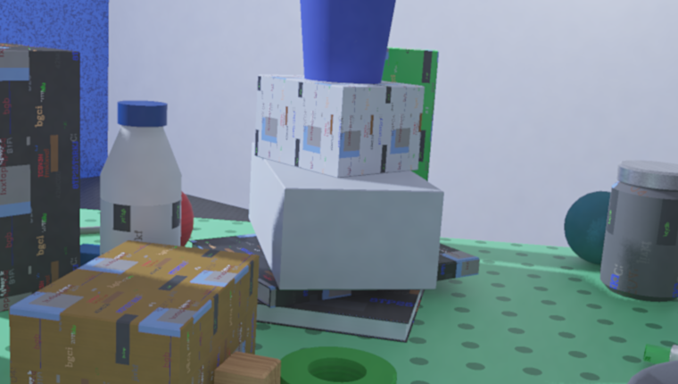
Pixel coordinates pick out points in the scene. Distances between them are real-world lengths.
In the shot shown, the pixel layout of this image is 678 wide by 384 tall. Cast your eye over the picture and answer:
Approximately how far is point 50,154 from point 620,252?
43.6 centimetres

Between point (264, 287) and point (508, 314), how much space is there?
0.182 meters

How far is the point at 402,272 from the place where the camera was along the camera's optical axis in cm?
55.2

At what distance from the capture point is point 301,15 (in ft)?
1.958

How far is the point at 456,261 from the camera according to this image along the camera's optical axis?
2.079 feet

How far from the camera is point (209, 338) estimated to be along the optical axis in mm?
399

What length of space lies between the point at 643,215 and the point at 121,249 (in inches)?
15.67

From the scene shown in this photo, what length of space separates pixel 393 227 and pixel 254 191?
7.03 inches

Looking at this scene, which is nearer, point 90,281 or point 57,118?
point 90,281

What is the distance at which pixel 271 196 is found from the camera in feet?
1.911

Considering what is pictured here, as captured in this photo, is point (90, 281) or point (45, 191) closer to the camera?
point (90, 281)

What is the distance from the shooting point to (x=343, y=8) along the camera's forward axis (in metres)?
0.572

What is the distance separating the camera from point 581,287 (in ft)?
2.237

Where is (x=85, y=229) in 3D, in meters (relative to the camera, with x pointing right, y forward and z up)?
(-0.229, 0.739, -0.034)

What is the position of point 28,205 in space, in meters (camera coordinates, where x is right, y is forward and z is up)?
(-0.206, 0.543, -0.009)

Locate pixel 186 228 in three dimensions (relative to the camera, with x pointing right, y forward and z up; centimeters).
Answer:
(-12.2, 65.6, -2.9)

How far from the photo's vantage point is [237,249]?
62.6 cm

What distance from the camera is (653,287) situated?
647 mm

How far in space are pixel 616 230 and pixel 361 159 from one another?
226mm

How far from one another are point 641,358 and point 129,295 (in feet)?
1.093
